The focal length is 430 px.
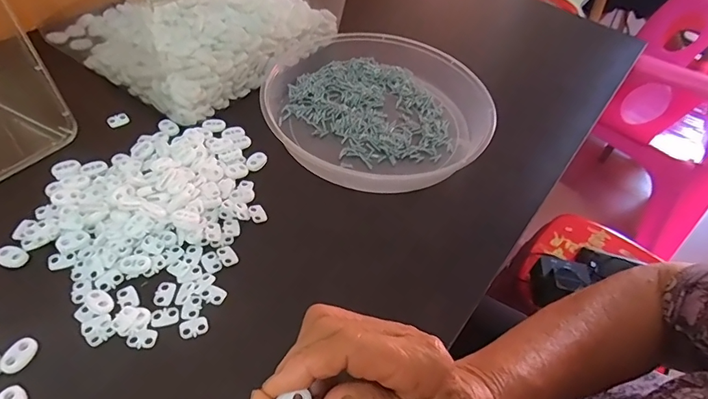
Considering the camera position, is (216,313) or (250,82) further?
(250,82)

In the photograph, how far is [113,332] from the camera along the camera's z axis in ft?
0.970

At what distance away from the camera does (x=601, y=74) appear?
25.21 inches

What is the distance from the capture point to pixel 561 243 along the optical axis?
2.613 feet

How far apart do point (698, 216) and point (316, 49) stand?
127.1 cm

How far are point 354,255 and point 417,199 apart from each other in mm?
84

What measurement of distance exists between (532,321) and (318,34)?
40.9cm

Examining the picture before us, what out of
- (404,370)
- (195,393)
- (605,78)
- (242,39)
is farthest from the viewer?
(605,78)

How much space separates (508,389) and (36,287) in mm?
329

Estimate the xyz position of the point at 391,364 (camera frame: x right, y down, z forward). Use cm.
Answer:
(1.8, 7.8, 20.5)

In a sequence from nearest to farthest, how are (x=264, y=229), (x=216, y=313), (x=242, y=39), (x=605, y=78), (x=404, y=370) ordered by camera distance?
(x=404, y=370) → (x=216, y=313) → (x=264, y=229) → (x=242, y=39) → (x=605, y=78)

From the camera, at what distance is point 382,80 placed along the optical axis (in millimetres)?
522

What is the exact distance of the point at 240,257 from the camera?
34.8 centimetres

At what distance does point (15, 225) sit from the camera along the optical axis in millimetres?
344

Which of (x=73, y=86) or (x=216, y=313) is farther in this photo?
(x=73, y=86)

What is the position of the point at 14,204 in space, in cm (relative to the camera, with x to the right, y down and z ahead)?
(-27.7, 0.4, 35.5)

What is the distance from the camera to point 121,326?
0.297 m

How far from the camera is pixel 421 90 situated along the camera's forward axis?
1.684ft

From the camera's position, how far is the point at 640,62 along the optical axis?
879 mm

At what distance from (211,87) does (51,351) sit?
264 mm

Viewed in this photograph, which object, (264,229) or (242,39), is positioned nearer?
(264,229)

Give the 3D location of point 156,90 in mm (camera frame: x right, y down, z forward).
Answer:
(-190, -106, 420)

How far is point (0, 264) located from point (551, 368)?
390mm
